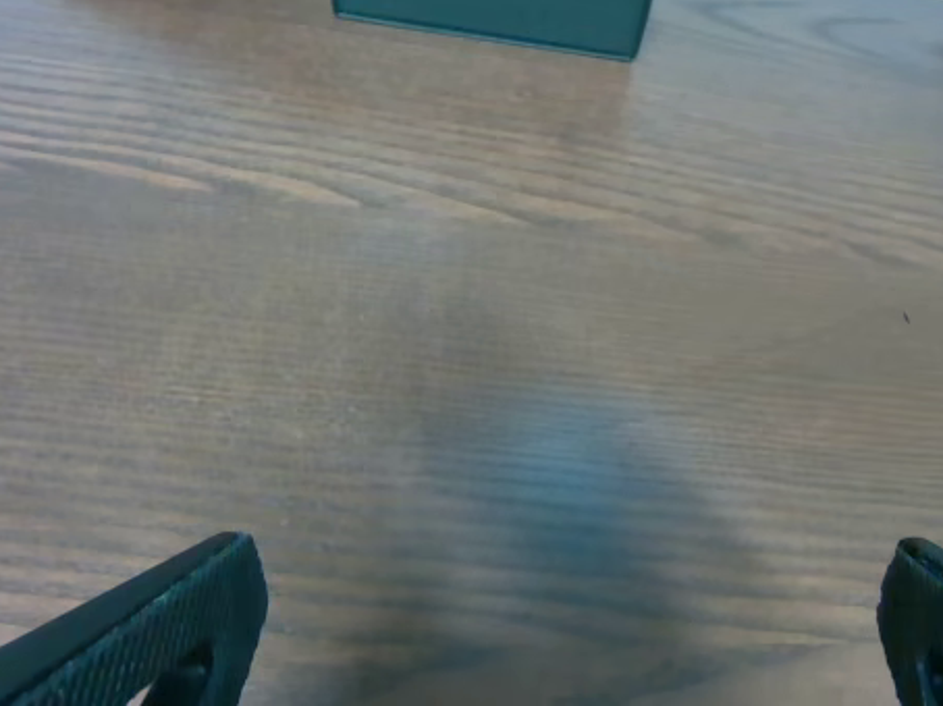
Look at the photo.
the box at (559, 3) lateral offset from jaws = left 0.5 centimetres
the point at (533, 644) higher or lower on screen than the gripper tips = lower
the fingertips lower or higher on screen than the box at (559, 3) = lower
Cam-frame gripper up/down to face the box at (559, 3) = up
